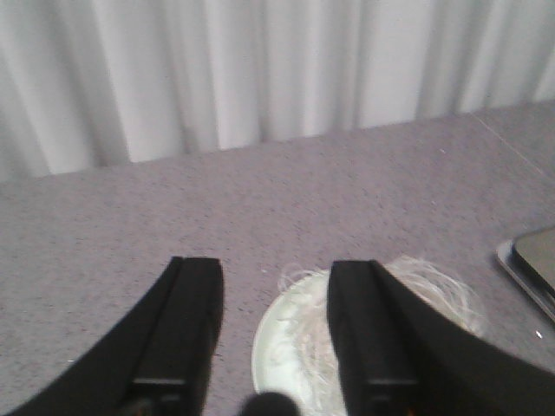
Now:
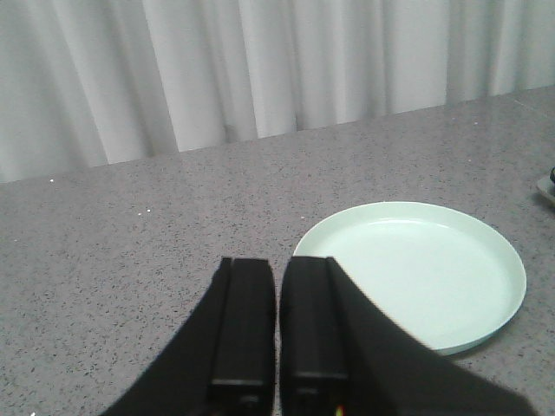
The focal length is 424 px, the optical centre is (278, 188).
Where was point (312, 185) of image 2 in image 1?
[277, 225]
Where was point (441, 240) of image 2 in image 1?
hidden
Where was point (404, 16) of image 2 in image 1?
[381, 28]
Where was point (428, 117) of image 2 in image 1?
[397, 137]
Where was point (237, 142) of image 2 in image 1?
[197, 153]
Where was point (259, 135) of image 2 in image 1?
[221, 146]
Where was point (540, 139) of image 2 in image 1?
[505, 182]
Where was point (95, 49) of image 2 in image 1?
[32, 51]
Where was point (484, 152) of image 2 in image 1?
[450, 195]
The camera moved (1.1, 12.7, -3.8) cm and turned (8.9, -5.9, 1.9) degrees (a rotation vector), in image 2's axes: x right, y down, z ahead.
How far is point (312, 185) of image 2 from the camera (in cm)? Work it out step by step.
Same point in image 1: (277, 225)
Lens distortion: small
Corrected for the turn = (277, 225) rotated by (-8.9, 5.9, -1.9) degrees = (324, 293)
Disparity in y = 293 - 185 = 108 px
Pixels from centre = 293 - 188 = 105 px
Depth = (focal length × move down - pixels from centre × move ahead) / disparity = (424 × 12.7 - 105 × (-3.8)) / 108 = (5384.8 - (-399)) / 108 = 5783.8 / 108 = 53.6 cm
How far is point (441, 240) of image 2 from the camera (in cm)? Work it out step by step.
Same point in image 1: hidden, so can't triangulate
Estimated depth ≈ 39.9 cm
